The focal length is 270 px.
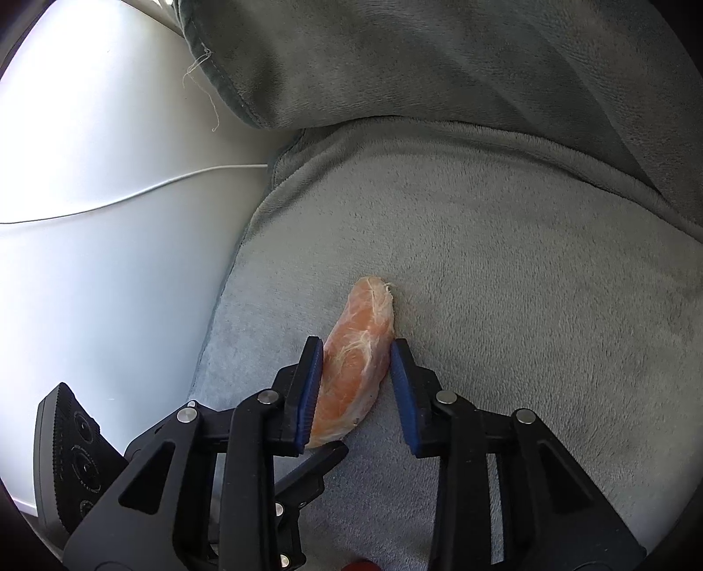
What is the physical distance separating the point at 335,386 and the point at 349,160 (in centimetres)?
14.7

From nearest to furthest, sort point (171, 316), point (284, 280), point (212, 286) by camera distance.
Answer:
point (284, 280)
point (171, 316)
point (212, 286)

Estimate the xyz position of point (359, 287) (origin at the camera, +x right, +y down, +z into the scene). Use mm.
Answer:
(3, 5, 139)

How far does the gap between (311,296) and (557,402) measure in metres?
0.14

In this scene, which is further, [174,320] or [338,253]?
[174,320]

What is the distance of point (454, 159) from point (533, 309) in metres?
0.09

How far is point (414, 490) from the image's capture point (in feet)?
0.32

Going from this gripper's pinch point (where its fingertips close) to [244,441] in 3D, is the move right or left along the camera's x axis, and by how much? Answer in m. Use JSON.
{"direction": "left", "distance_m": 0.029}

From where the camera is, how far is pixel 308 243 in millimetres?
179

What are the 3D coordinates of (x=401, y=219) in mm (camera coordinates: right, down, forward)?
(27, -32, 145)

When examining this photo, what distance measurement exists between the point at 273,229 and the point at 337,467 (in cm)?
17.4

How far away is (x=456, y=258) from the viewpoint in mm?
123

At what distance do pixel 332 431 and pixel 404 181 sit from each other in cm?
13.9

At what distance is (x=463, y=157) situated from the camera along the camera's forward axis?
0.13 metres

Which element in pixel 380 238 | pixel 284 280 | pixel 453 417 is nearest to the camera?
pixel 453 417

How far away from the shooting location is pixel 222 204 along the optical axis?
210 mm

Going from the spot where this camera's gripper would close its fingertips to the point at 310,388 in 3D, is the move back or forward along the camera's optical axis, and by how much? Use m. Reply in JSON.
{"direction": "back", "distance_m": 0.040}

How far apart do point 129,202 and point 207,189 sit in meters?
0.07

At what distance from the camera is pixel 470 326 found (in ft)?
0.36

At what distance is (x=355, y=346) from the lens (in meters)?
0.12

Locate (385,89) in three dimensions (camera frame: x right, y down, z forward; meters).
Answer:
(0.016, -0.097, 0.115)

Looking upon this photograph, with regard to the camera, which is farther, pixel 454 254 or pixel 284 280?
pixel 284 280

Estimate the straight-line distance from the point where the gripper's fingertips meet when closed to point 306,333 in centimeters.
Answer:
4.2

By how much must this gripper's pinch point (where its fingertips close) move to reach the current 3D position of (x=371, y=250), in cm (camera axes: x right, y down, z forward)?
(0.9, -5.2, 2.1)

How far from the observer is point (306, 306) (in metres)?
0.17

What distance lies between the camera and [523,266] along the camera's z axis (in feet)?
0.34

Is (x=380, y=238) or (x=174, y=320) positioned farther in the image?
(x=174, y=320)
